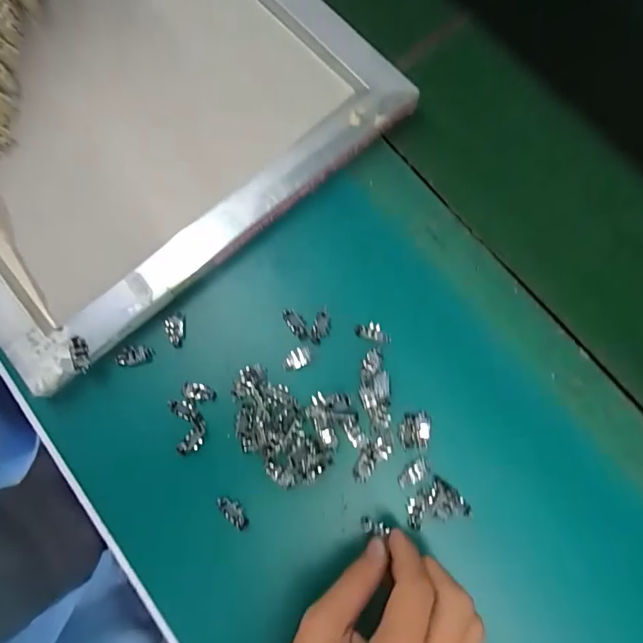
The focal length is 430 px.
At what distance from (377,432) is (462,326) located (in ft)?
0.390

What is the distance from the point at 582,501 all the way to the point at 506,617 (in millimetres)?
101

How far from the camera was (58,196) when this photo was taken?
0.702 m

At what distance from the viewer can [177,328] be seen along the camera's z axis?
1.061ft

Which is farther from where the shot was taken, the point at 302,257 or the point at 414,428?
the point at 302,257

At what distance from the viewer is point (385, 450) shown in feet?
0.991

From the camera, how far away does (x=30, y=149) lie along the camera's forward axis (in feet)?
2.129

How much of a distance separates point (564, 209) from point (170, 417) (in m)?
0.405

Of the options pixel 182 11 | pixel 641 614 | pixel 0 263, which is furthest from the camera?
pixel 182 11

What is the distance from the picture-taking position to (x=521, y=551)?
32.5cm

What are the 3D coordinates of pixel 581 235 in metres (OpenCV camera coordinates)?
(0.238, -0.078, 0.393)

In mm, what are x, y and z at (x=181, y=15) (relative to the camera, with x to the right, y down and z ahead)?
(-173, -379, 532)

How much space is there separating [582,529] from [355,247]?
279 mm

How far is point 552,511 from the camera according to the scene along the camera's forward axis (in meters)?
0.323

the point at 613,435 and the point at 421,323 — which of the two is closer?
the point at 613,435

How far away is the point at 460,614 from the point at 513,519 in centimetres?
12.5

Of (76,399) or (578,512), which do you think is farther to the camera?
(76,399)

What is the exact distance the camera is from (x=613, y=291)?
1.384 feet

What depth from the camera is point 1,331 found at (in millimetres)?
309

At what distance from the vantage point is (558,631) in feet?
0.991

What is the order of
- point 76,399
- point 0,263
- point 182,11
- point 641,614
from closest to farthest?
point 641,614
point 0,263
point 76,399
point 182,11

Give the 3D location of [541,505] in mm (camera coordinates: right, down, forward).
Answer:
(166, 140, 326)

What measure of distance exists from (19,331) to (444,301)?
1.072 ft
